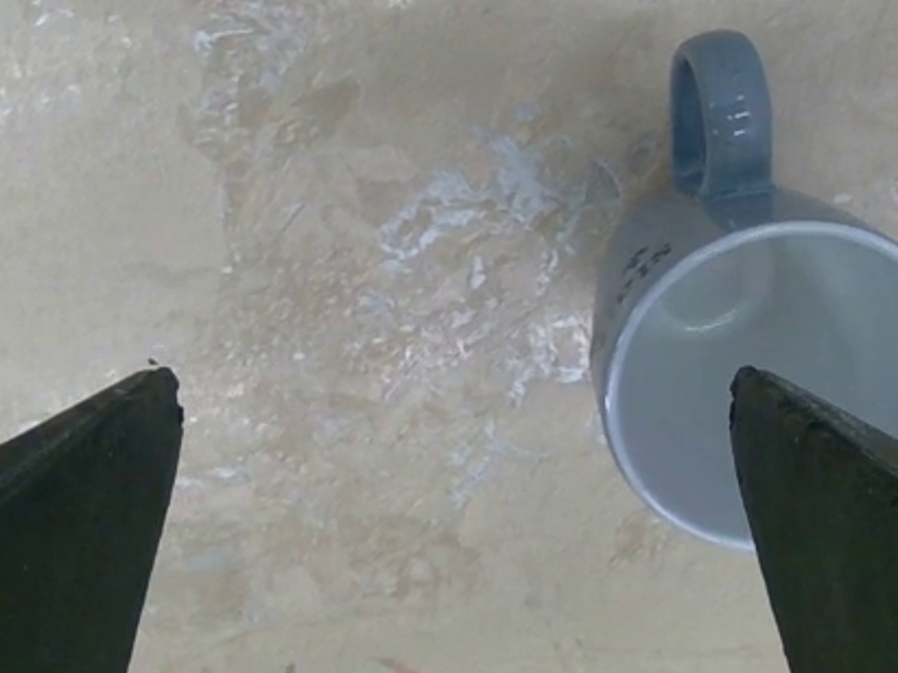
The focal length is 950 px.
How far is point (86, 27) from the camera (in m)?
0.245
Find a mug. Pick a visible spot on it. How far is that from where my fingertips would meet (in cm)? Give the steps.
Where the fingertips would meet: pixel (449, 441), depth ≈ 14.8 cm
Mug: pixel (748, 280), depth ≈ 25.6 cm
Forward = object depth − fingertip depth = 25.6 − 14.8 = 10.8 cm
Right of the fingertips ≈ 7.9 cm
Down from the fingertips ≈ -2.4 cm
Straight-line distance = √(forward² + right² + down²) = √(10.8² + 7.9² + (-2.4)²) = 13.6 cm
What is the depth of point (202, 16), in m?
0.244
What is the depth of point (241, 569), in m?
0.298
